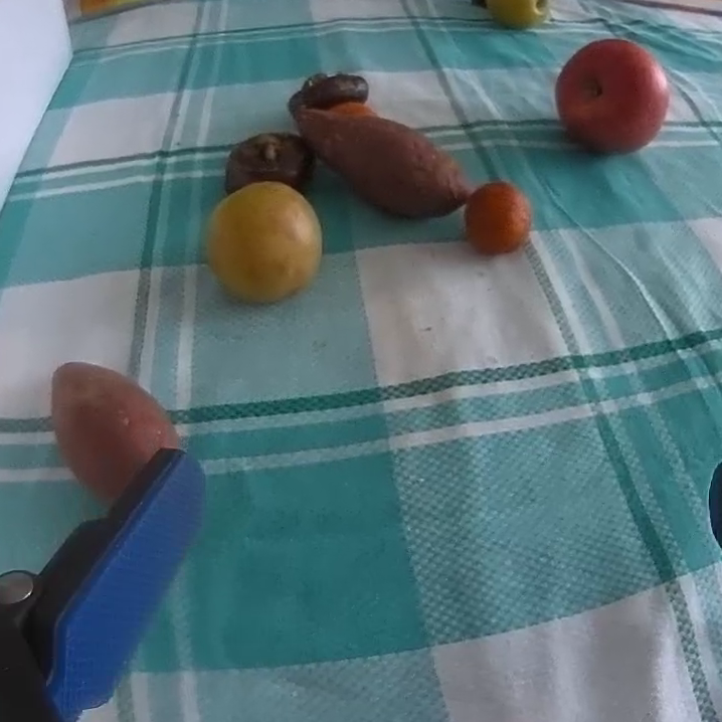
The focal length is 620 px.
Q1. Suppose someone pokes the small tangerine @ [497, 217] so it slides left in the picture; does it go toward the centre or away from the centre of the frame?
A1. toward the centre

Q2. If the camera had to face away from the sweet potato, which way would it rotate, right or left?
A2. right

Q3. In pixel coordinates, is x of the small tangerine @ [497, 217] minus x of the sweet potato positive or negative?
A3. positive

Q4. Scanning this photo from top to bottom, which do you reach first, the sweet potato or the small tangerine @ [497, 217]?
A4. the small tangerine

